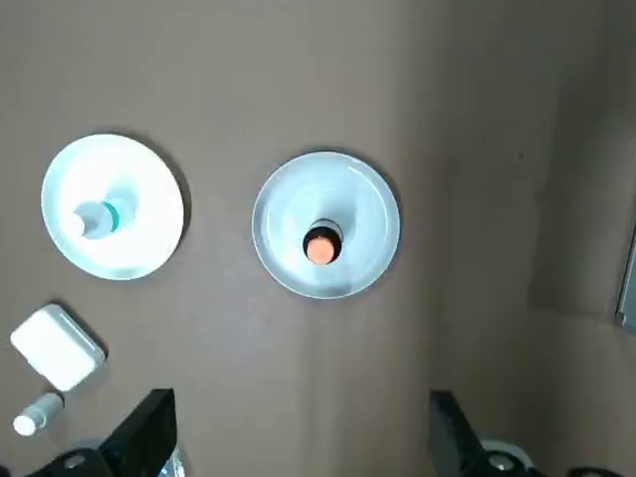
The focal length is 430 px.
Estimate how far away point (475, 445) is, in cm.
10.7
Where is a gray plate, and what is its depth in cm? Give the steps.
Pixel: (278, 264)
Edge pixels: (251, 225), (400, 225)
Apparent size = 400 − 251 = 149 px
True size ≈ 18.7 cm
Depth = focal length × true size ÷ apparent size = 430 × 18.7 ÷ 149 = 54.0 cm
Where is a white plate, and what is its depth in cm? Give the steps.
Pixel: (142, 252)
Edge pixels: (59, 153), (166, 260)
Apparent size = √((166 − 59)² + (260 − 153)²) = 151 px
True size ≈ 18.7 cm
Depth = focal length × true size ÷ apparent size = 430 × 18.7 ÷ 151 = 53.3 cm
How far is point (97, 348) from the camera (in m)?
0.60
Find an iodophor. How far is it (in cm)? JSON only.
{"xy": [323, 248], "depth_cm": 45.9}
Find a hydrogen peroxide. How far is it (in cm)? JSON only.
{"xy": [96, 220], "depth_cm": 50.4}
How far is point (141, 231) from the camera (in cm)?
55.7
